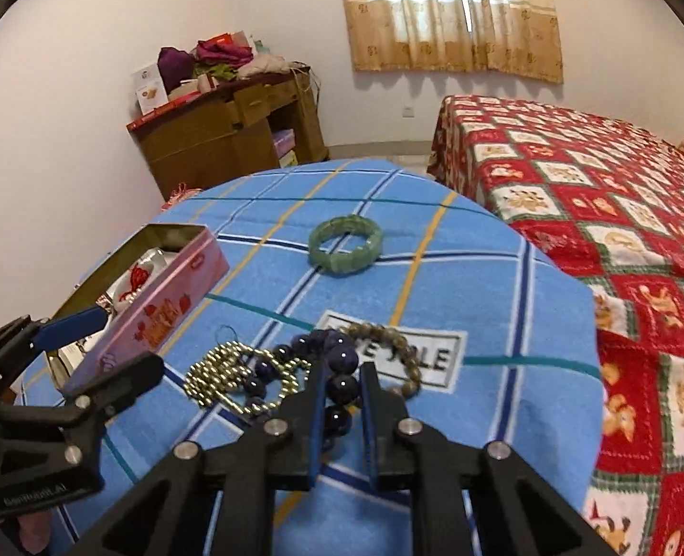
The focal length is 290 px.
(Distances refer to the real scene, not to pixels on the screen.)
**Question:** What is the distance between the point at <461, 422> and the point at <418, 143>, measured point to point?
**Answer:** 219.8cm

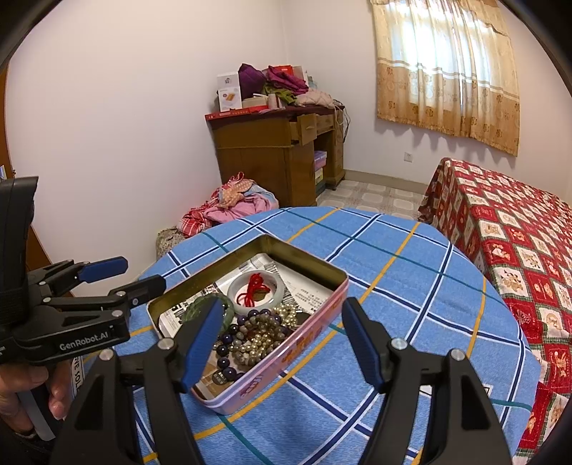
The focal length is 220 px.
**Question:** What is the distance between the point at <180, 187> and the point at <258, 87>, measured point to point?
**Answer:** 80.9cm

